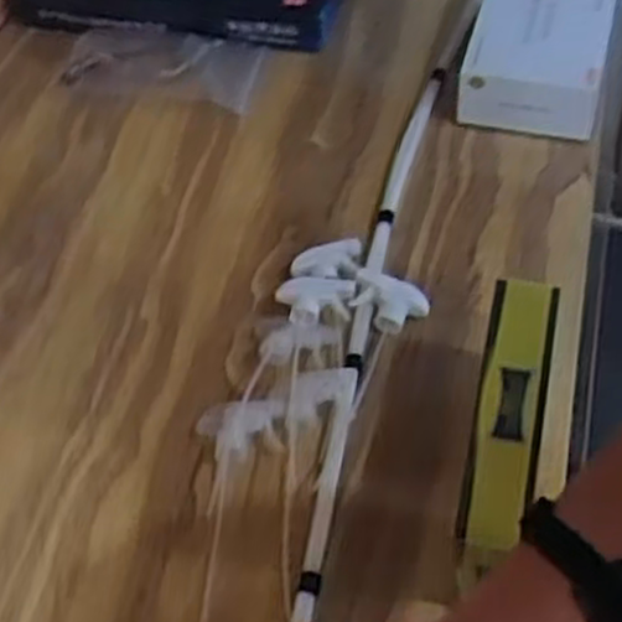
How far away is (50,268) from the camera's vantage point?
133.3cm

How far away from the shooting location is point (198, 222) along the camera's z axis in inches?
47.75

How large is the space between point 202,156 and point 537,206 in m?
0.439

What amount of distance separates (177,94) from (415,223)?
1.280 ft

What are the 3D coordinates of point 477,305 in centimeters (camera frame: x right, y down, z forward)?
(18.8, -0.6, 111.6)

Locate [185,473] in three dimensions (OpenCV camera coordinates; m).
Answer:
(-0.131, 0.169, 1.037)

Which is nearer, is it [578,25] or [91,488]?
[91,488]

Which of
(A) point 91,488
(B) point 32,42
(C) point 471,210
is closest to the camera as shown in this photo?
(A) point 91,488

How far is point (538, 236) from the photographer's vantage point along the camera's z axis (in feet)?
3.846

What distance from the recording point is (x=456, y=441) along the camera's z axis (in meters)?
1.038

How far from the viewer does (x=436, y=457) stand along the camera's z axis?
102.6cm

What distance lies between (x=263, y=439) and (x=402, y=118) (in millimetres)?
525

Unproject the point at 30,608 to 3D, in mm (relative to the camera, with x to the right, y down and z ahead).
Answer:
(-262, 279, 938)

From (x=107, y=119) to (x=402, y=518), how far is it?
0.670 m

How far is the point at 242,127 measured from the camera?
1314 millimetres

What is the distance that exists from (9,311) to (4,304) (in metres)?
0.012

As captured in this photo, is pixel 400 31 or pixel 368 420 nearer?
pixel 368 420

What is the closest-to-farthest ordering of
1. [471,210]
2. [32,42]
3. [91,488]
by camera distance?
[91,488] < [471,210] < [32,42]

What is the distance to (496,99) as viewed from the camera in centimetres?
124.1

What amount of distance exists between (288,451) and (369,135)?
0.473 meters

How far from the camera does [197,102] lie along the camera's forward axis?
1321mm

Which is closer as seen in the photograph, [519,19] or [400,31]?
[519,19]

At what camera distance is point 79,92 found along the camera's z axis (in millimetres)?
1358
